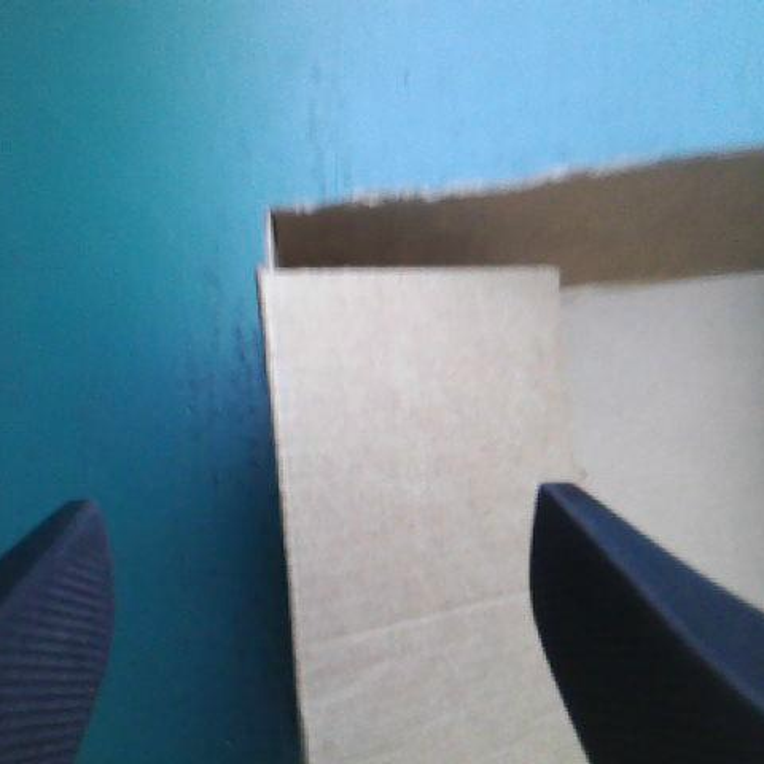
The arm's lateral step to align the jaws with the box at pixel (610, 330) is 116 mm to the right.
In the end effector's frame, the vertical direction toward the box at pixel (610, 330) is down.
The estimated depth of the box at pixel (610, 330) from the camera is 307 mm.
